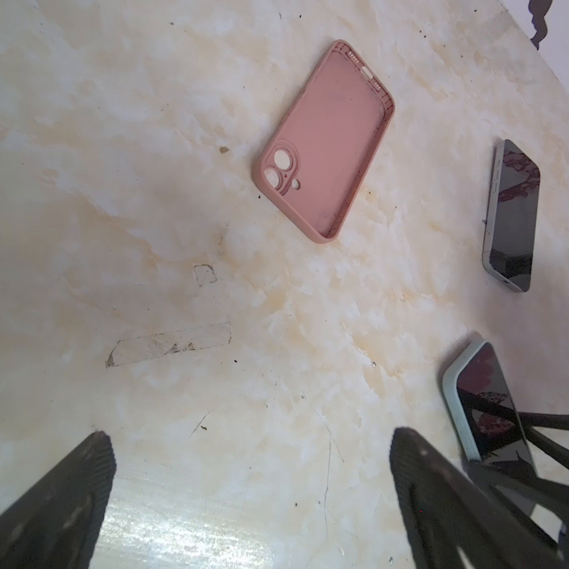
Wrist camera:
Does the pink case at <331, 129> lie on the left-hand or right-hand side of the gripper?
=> right
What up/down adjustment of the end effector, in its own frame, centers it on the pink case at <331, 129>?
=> up 6.9 cm
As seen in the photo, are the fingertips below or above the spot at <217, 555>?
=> above
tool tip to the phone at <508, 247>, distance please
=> ~35.4 cm
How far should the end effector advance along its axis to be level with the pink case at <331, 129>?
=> ~20.4 cm
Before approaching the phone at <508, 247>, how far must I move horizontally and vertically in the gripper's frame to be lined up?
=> right 26.4 cm and down 3.7 cm
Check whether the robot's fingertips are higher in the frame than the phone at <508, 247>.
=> no
